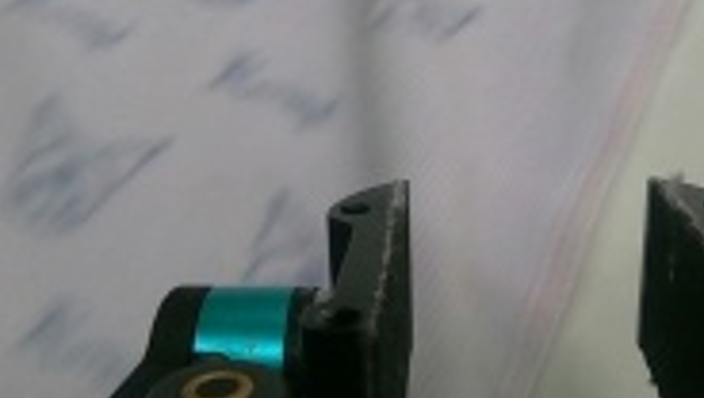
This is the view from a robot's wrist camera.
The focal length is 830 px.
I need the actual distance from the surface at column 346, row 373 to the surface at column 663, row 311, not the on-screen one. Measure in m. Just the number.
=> 0.043
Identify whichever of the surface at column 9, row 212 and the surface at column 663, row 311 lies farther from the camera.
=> surface at column 9, row 212
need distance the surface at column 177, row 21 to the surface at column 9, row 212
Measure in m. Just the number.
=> 0.053
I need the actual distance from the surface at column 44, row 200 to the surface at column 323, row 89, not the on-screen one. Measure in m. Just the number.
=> 0.057
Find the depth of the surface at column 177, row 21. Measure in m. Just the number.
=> 0.186
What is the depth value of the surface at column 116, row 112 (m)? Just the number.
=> 0.174
